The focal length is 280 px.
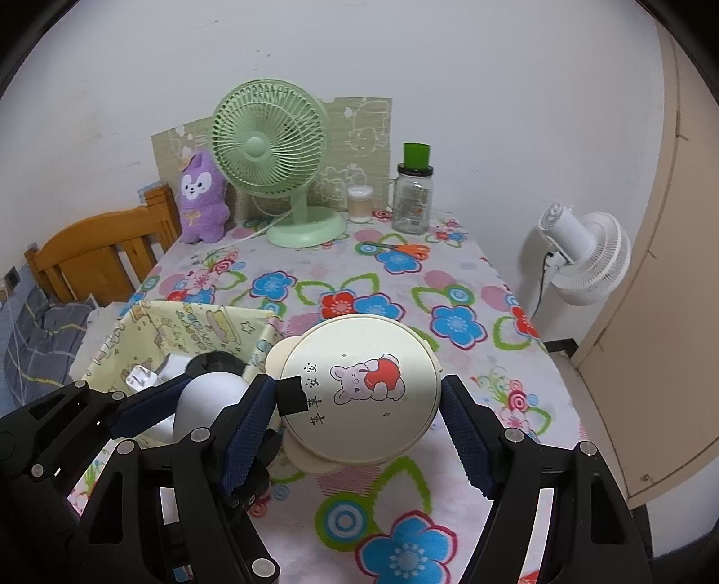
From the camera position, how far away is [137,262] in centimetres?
64.8

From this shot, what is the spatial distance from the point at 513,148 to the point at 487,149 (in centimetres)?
8.1

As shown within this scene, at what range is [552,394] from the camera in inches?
10.47

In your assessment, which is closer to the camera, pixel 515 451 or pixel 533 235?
pixel 515 451

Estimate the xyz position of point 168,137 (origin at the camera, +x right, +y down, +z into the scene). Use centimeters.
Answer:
(-46.6, -42.0, 46.8)

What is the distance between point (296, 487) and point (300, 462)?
5.75 inches

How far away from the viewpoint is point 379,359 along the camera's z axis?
12.3cm

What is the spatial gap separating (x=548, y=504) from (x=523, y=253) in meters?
0.776

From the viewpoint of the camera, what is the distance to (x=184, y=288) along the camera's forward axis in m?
0.434

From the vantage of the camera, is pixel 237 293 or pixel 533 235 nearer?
pixel 237 293

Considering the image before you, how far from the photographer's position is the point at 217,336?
266mm

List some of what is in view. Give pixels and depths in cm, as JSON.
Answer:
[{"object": "round cream case", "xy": [369, 355], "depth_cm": 12.4}, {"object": "yellow box", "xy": [189, 324], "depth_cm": 26.1}, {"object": "egg", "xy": [207, 395], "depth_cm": 11.3}]

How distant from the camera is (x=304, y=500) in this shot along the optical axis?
200 millimetres

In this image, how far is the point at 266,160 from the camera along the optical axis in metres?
0.370

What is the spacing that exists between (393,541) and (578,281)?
0.701 m

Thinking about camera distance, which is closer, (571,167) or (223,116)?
(223,116)

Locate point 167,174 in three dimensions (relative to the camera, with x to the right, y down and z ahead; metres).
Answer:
(-0.490, -0.345, 0.531)

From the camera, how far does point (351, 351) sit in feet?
0.414
